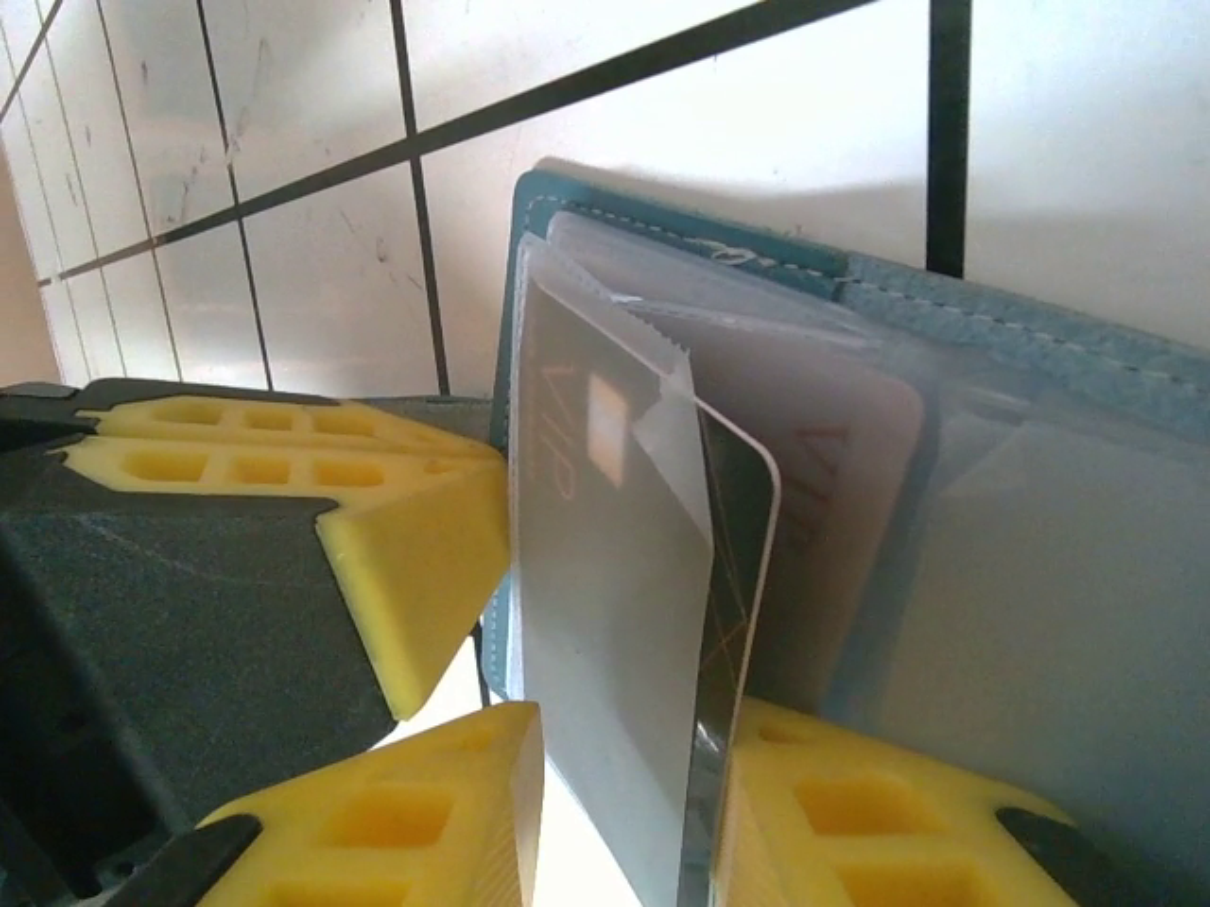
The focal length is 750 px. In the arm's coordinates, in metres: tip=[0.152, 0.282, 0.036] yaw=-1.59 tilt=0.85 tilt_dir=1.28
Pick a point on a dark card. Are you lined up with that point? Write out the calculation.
Dark card: at (732, 586)
Going straight down, the gripper lands at: (645, 722)
Error right in the image ~ 0.013 m
Error up in the image ~ 0.022 m
Image right, in the arm's axes = (cos(yaw), sin(yaw)) = (cos(-1.59), sin(-1.59)) = (-0.019, -1.000)
Image up, in the arm's axes = (-sin(yaw), cos(yaw)) = (1.000, -0.019)
Move = error right * image right + error up * image up = 0.013 * (-0.019, -1.000) + 0.022 * (1.000, -0.019) = (0.022, -0.013) m
New position = tip + move = (0.152, 0.282) + (0.022, -0.013) = (0.174, 0.269) m
Length of the move = sqrt(0.022**2 + (-0.013)**2) = 0.026 m
Lined up (within 0.02 m)? 0.026 >= 0.02, so no
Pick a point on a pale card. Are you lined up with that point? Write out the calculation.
Pale card: at (842, 511)
Going straight down, the gripper lands at: (645, 722)
Error right in the image ~ 0.020 m
Error up in the image ~ 0.031 m
Image right, in the arm's axes = (cos(yaw), sin(yaw)) = (cos(-1.59), sin(-1.59)) = (-0.019, -1.000)
Image up, in the arm's axes = (-sin(yaw), cos(yaw)) = (1.000, -0.019)
Move = error right * image right + error up * image up = 0.020 * (-0.019, -1.000) + 0.031 * (1.000, -0.019) = (0.031, -0.021) m
New position = tip + move = (0.152, 0.282) + (0.031, -0.021) = (0.183, 0.261) m
Length of the move = sqrt(0.031**2 + (-0.021)**2) = 0.037 m
Lined up (within 0.02 m)? 0.037 >= 0.02, so no
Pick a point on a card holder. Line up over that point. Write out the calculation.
Card holder: at (1059, 359)
Going straight down, the gripper lands at: (645, 722)
Error right in the image ~ 0.038 m
Error up in the image ~ 0.048 m
Image right, in the arm's axes = (cos(yaw), sin(yaw)) = (cos(-1.59), sin(-1.59)) = (-0.019, -1.000)
Image up, in the arm's axes = (-sin(yaw), cos(yaw)) = (1.000, -0.019)
Move = error right * image right + error up * image up = 0.038 * (-0.019, -1.000) + 0.048 * (1.000, -0.019) = (0.047, -0.039) m
New position = tip + move = (0.152, 0.282) + (0.047, -0.039) = (0.199, 0.243) m
Length of the move = sqrt(0.047**2 + (-0.039)**2) = 0.061 m
Lined up already (within 0.02 m)? 0.061 >= 0.02, so no
